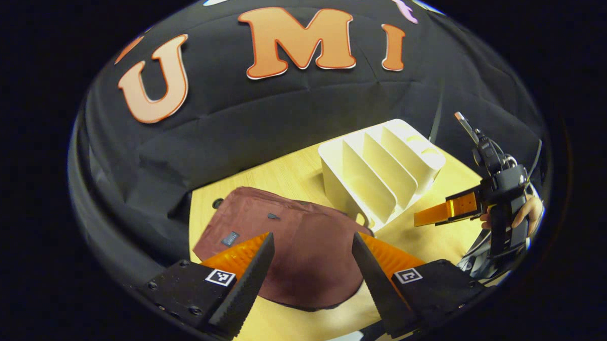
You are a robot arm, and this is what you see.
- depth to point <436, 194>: 409 mm
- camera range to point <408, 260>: 77 mm
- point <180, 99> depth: 311 mm
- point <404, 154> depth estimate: 429 mm
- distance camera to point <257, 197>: 431 mm
